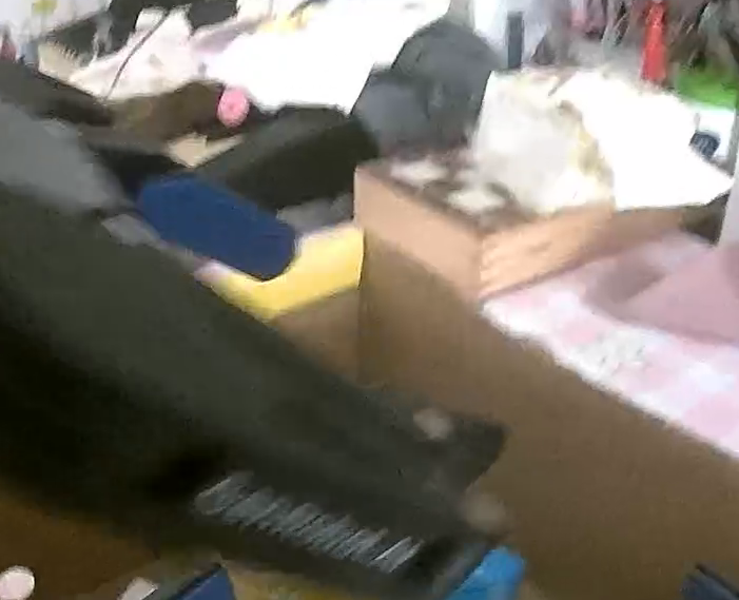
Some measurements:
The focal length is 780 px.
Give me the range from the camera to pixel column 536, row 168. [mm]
about 489 mm
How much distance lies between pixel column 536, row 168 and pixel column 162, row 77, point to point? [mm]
about 489 mm
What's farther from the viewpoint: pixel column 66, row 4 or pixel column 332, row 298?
pixel column 66, row 4
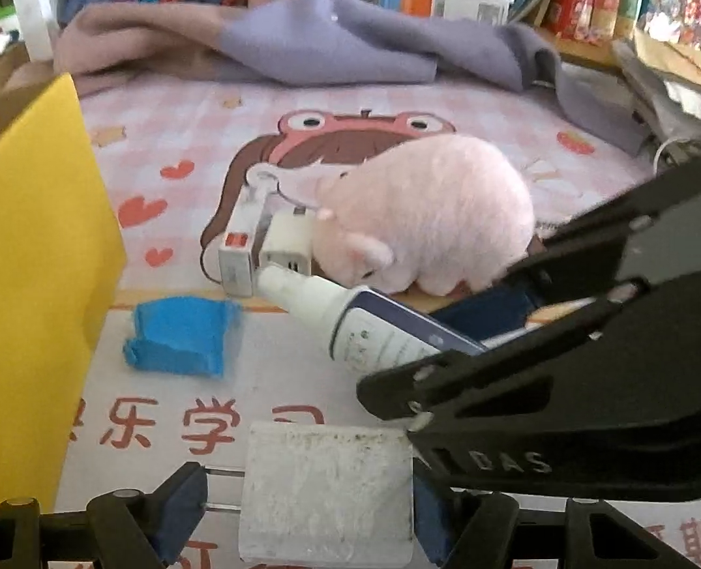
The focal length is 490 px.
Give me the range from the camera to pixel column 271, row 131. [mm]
about 360 mm
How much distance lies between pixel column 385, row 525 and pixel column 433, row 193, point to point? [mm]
about 137 mm
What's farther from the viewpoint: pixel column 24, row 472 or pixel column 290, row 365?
pixel column 290, row 365
